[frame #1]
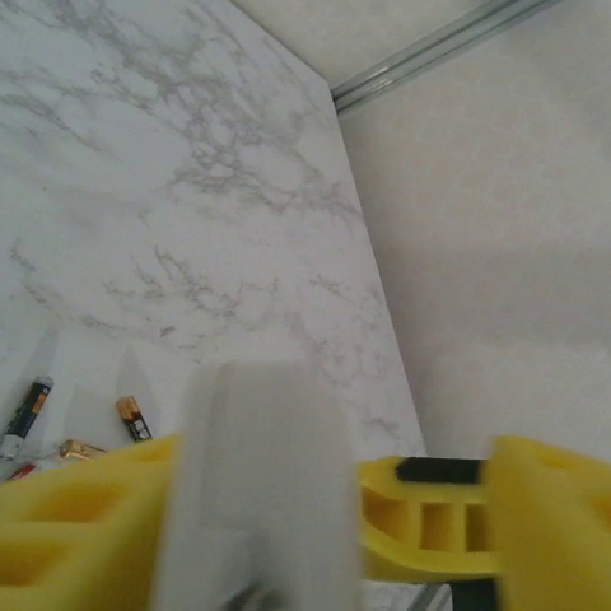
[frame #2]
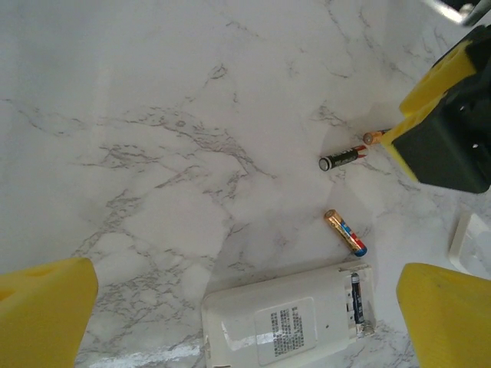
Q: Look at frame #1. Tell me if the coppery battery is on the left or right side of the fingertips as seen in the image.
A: left
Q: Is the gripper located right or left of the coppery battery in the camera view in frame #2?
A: left
